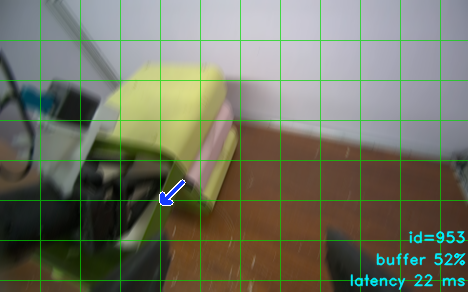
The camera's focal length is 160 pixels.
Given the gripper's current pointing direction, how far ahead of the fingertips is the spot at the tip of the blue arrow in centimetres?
10.4
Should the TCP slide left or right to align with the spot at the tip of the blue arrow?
left
